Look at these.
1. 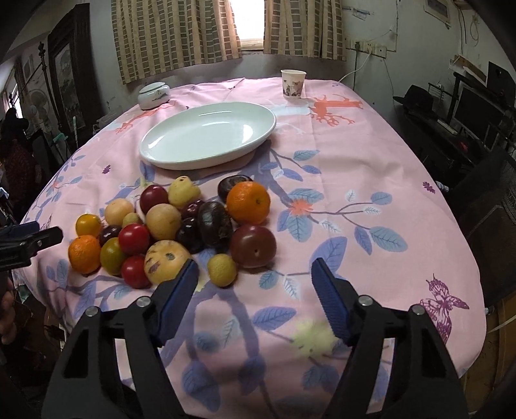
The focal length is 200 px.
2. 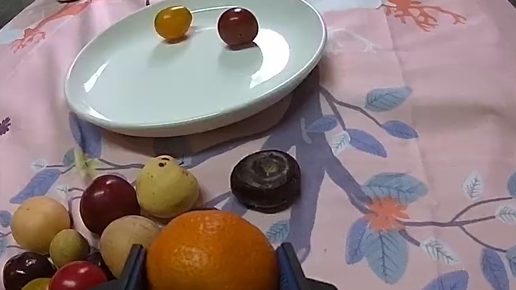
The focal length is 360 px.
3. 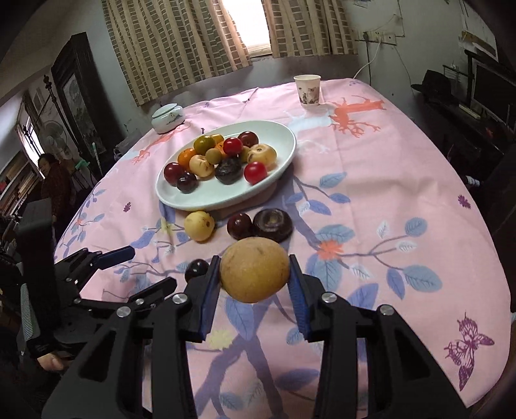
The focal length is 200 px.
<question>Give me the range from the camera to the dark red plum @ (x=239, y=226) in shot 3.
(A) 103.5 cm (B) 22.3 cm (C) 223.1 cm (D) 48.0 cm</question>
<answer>(B)</answer>
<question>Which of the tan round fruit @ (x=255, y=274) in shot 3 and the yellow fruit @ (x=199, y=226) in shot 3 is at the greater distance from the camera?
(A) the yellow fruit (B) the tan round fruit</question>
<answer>(A)</answer>
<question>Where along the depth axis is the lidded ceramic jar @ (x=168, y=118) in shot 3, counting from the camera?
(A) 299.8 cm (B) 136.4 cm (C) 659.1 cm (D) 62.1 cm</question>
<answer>(D)</answer>
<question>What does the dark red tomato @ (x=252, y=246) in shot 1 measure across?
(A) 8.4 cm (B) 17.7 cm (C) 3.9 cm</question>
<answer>(C)</answer>
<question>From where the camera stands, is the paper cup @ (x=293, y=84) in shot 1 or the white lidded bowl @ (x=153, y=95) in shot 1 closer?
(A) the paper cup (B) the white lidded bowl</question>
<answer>(A)</answer>
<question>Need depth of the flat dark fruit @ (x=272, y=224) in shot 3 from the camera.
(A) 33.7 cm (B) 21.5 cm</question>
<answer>(B)</answer>
